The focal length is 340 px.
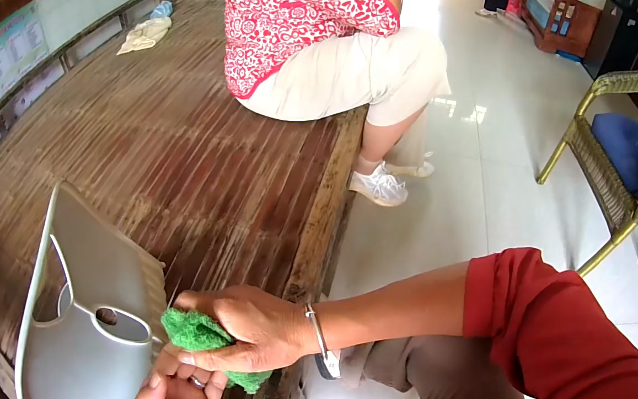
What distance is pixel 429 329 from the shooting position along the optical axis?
278mm

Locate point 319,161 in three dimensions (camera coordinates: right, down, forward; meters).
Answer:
(0.000, -0.076, 0.690)

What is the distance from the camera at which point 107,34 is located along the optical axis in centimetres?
127.0

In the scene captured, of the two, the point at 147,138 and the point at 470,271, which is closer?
the point at 470,271

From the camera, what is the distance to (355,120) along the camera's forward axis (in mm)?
770

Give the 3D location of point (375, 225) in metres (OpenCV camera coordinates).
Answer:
(0.194, 0.089, 1.163)

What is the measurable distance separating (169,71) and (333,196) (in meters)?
0.754

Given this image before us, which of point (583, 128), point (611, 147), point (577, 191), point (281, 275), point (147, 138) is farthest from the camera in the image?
point (577, 191)

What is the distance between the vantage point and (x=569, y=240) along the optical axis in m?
1.129

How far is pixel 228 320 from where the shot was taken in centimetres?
26.4

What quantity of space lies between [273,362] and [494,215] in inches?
48.18

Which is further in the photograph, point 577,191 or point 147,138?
point 577,191

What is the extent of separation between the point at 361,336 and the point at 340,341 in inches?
0.72

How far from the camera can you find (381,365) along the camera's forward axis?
17.49 inches

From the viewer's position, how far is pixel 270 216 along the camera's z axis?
23.72 inches

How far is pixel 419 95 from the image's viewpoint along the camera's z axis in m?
0.609

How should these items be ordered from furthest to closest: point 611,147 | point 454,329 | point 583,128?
1. point 583,128
2. point 611,147
3. point 454,329

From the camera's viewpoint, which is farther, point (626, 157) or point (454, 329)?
point (626, 157)

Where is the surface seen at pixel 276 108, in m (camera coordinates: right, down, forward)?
(-0.096, -0.195, 0.716)

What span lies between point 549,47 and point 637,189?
252.8 centimetres

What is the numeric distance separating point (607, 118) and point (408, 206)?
0.882 meters

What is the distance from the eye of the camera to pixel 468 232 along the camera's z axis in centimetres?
117.6

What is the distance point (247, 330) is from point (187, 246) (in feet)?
1.128
